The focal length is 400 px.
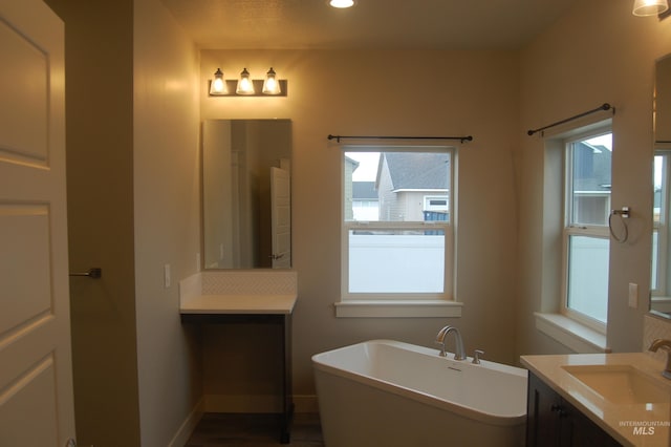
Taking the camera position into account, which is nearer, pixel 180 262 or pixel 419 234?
pixel 180 262

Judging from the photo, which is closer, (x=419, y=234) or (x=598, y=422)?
(x=598, y=422)

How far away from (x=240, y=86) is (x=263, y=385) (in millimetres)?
2244

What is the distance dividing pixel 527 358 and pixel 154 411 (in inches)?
75.3

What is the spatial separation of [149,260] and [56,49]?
1200 millimetres

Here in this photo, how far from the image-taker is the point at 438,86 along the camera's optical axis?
2986mm

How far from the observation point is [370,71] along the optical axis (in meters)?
2.97

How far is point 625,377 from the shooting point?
1594 mm

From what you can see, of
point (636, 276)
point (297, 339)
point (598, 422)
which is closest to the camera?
point (598, 422)

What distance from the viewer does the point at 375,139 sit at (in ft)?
9.78

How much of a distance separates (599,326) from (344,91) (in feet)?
7.36

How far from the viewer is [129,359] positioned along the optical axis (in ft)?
6.47

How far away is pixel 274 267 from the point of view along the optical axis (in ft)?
9.88

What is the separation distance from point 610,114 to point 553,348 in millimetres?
1450

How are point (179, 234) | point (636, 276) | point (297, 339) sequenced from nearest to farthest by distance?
point (636, 276)
point (179, 234)
point (297, 339)

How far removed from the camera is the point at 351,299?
3.12 metres

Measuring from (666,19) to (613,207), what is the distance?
0.84m

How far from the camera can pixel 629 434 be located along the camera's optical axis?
1108 mm

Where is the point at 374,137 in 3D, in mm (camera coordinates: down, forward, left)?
(-637, 2979, -293)

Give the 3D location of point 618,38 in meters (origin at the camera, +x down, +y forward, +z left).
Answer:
(-0.92, 1.99, -1.41)

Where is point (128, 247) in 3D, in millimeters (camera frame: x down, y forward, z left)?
(114, 1938, 1005)

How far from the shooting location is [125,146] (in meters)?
1.93

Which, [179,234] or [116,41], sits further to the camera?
[179,234]
